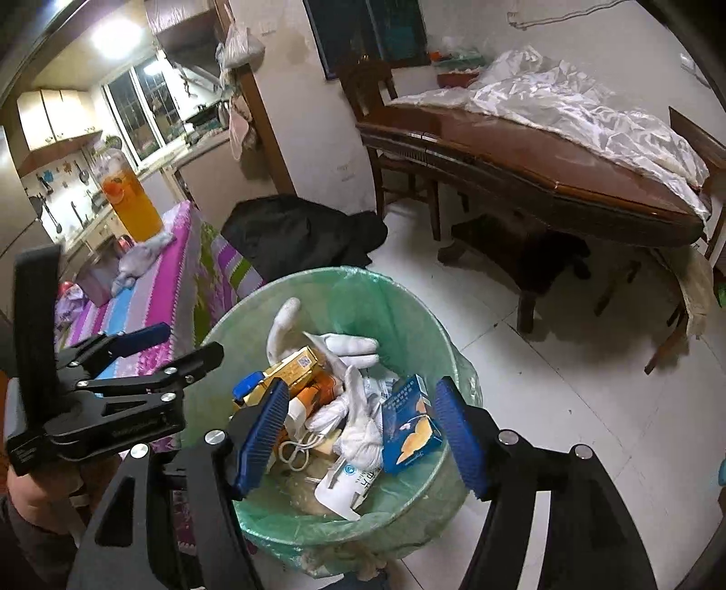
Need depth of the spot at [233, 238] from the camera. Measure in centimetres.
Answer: 130.3cm.
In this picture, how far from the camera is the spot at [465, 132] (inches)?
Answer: 17.9in.
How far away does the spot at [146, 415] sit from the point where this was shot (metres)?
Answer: 0.097m.
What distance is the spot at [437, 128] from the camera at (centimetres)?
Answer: 49.9cm.
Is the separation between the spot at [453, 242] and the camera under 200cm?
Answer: Yes.
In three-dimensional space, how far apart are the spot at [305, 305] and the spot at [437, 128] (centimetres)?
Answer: 49.5cm.
